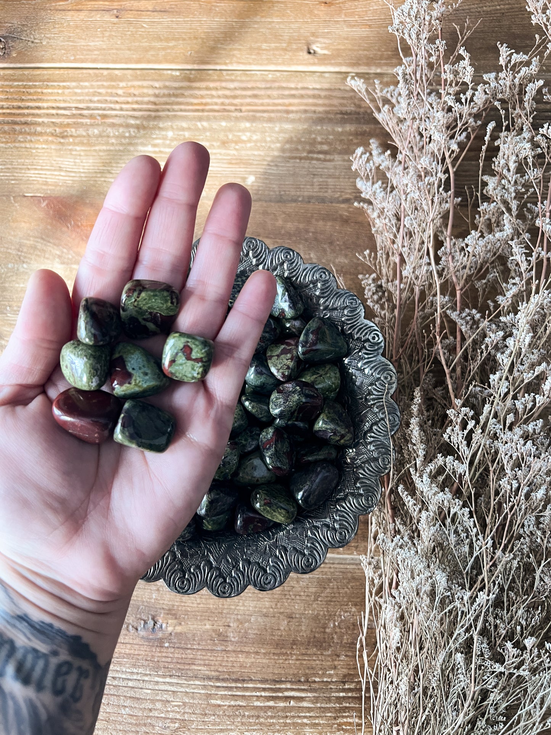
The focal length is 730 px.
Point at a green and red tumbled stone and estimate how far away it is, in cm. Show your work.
Location: (148, 308)
Opposite edges: (124, 332), (170, 285)
Apparent size = sqrt((170 - 124)^2 + (332 - 285)^2) = 66 px
Physical size ≈ 2.9 cm
Distance from the camera = focal length * physical size / apparent size = 730 * 2.9 / 66 = 32.1 cm
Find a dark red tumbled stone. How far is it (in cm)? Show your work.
Location: (87, 414)
Opposite edges: (51, 406), (117, 420)
Apparent size = sqrt((117 - 51)^2 + (420 - 406)^2) = 67 px
Physical size ≈ 2.8 cm
Distance from the camera = focal length * physical size / apparent size = 730 * 2.8 / 67 = 30.5 cm
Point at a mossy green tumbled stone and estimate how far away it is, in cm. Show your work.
Location: (145, 426)
Opposite edges: (118, 419), (173, 435)
Apparent size = sqrt((173 - 118)^2 + (435 - 419)^2) = 57 px
Physical size ≈ 2.4 cm
Distance from the camera = focal length * physical size / apparent size = 730 * 2.4 / 57 = 30.7 cm
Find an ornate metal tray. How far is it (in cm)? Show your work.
Location: (357, 461)
Opposite edges: (254, 587), (357, 299)
Apparent size = sqrt((357 - 254)^2 + (587 - 299)^2) = 306 px
Physical size ≈ 13.7 cm
Distance from the camera = focal length * physical size / apparent size = 730 * 13.7 / 306 = 32.7 cm
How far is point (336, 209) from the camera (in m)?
0.42
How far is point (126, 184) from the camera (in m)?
0.34
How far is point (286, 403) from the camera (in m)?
0.34
